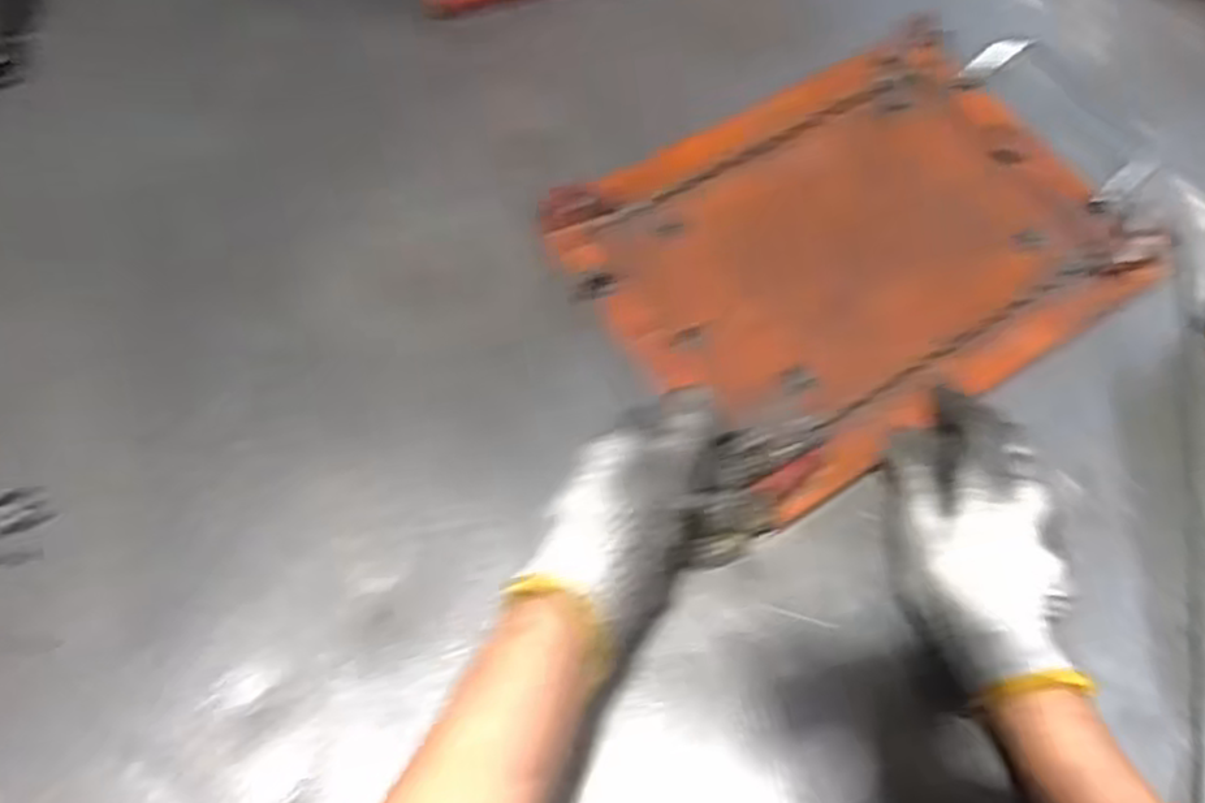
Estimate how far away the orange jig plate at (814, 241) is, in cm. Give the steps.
Opposite edges: (649, 378), (1027, 126)
Real size: about 27.6 cm
Size in the image = sqrt((1027 - 649)^2 + (378 - 126)^2) = 454 px
Focal length: about 950 px
Distance from the camera = focal length * real size / size in the image = 950 * 27.6 / 454 = 57.8 cm
